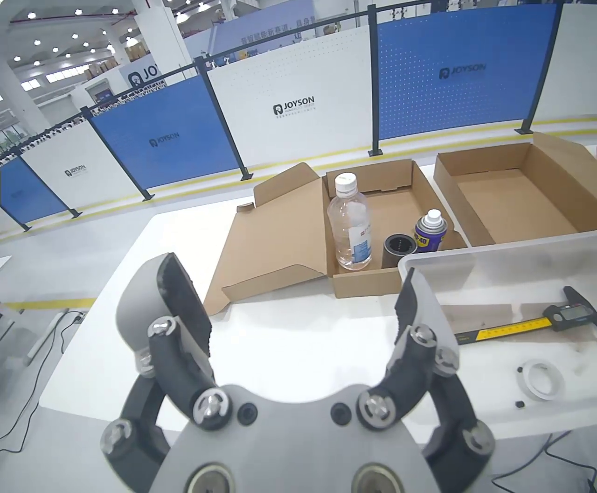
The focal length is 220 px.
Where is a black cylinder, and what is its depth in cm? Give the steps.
Position in the image: (393, 250)
Edges: (383, 251), (414, 251)
Span in pixels = 414 - 383 = 31 px
True span: about 4.7 cm
Depth = focal length * true span / span in pixels = 220 * 4.7 / 31 = 33.4 cm
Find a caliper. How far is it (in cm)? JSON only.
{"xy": [514, 326], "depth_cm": 29.4}
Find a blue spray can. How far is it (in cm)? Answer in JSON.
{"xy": [430, 232], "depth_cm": 33.2}
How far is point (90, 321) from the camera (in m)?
0.511
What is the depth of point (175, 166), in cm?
272.7
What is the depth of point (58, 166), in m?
2.827
